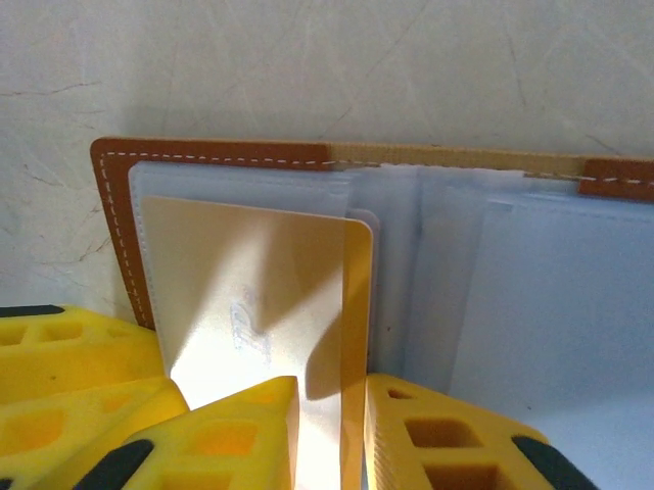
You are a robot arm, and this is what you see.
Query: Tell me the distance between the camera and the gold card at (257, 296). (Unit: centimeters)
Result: About 8.7 cm from the camera.
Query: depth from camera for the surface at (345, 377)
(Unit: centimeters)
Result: 8.7 cm.
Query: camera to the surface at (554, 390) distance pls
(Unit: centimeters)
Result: Looks like 7.9 cm.
